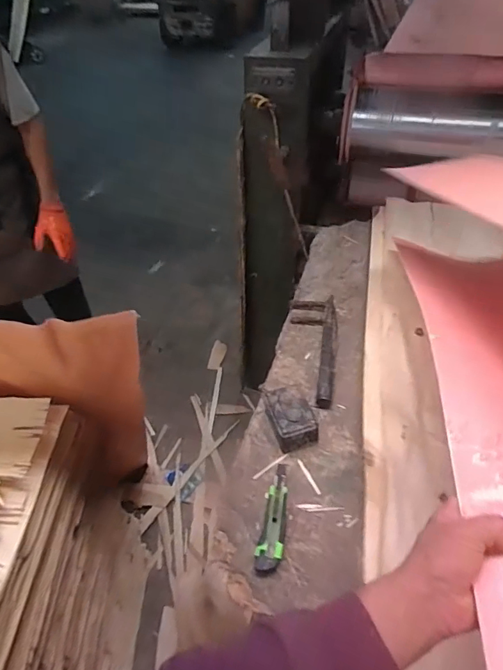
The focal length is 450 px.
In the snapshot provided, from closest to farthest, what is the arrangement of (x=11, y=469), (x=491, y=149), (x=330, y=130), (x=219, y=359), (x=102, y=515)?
1. (x=11, y=469)
2. (x=102, y=515)
3. (x=491, y=149)
4. (x=330, y=130)
5. (x=219, y=359)

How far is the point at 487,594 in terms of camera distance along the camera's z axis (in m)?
0.36

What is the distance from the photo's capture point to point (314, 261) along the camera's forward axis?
1.28 metres

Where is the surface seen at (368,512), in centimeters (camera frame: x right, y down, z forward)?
(17.2, 26.2, 66.8)

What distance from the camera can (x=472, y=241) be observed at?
3.852ft

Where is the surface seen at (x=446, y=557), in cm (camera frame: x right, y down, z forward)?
(15.8, 18.1, 36.8)

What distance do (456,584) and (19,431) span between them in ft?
2.30

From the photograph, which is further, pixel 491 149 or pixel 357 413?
pixel 491 149

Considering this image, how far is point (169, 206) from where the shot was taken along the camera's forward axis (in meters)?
2.79

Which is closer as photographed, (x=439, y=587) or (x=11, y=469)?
(x=439, y=587)

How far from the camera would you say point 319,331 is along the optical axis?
105.9 cm

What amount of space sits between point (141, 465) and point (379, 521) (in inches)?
49.51

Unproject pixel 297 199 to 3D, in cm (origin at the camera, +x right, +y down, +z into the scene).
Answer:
(13.6, -40.3, 134.1)

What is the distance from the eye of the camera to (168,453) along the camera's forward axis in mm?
1793

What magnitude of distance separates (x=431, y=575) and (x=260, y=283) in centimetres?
119.3

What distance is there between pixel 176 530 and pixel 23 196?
1227 millimetres

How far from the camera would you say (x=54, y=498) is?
78.3 cm

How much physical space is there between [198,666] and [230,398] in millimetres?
1629

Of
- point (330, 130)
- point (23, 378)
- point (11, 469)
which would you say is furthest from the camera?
point (330, 130)

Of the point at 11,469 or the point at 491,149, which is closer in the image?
the point at 11,469

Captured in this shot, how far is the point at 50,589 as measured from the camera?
75.3cm

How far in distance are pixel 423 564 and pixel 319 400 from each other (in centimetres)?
55.2

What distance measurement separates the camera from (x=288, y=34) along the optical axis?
3.709 feet
